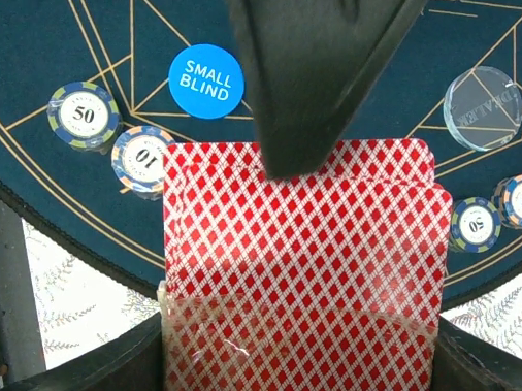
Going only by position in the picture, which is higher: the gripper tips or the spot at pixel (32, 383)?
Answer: the gripper tips
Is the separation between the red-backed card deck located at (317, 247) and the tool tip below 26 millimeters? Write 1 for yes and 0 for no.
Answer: 0
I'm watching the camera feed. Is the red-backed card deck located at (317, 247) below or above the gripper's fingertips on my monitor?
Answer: above
